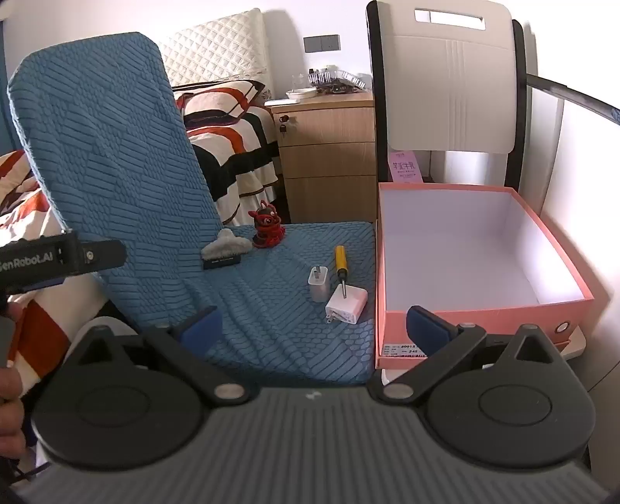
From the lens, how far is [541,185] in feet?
1.443

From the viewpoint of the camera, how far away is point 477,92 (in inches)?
17.41

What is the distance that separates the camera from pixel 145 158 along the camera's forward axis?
1.455ft

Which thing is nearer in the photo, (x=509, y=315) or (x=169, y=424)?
(x=169, y=424)

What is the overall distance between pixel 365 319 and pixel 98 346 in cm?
39.3

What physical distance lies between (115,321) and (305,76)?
129.6 cm

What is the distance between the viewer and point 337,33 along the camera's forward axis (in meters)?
1.130

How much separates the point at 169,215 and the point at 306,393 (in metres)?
0.544

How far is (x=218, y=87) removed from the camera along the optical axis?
107.6cm

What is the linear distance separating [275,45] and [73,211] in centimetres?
129.4

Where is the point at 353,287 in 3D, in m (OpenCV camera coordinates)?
(0.060, 0.073, 0.449)

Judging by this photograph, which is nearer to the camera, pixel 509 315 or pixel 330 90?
pixel 509 315

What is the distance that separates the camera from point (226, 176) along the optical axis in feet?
2.640

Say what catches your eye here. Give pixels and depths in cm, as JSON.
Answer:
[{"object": "red figurine", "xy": [267, 230], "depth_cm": 59.1}, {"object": "empty pink box", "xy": [484, 248], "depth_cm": 52.2}, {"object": "blue-covered chair seat", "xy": [271, 330], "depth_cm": 43.1}, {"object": "small black box", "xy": [222, 263], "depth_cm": 57.9}, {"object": "yellow-handled screwdriver", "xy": [341, 261], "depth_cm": 50.6}, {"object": "wooden nightstand", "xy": [326, 155], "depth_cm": 110.7}]

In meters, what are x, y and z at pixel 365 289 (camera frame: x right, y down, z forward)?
(0.084, 0.080, 0.475)

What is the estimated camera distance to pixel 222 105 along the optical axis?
969mm

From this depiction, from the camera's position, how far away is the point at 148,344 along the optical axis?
73 mm

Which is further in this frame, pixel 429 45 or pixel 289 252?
pixel 289 252
